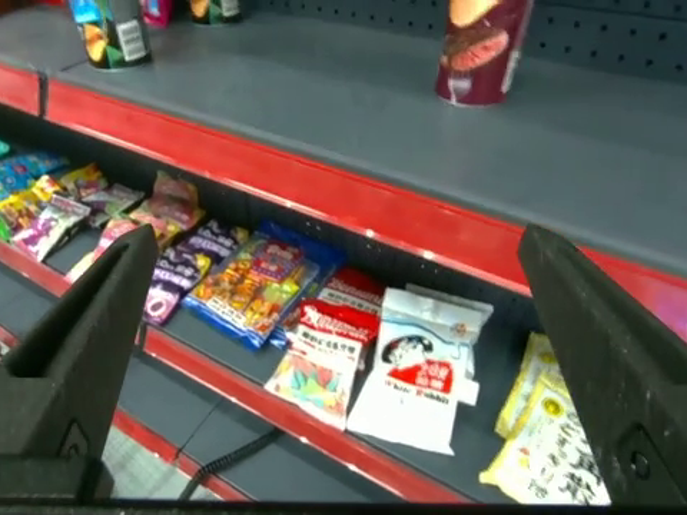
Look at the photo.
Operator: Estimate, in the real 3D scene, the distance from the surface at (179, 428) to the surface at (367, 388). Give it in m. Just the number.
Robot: 0.597
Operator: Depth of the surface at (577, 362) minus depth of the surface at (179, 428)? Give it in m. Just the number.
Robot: -0.938
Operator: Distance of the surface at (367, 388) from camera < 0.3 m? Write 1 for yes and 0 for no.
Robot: 0
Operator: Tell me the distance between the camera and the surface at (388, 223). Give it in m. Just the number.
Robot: 0.351
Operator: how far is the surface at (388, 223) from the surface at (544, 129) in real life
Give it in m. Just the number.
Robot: 0.169
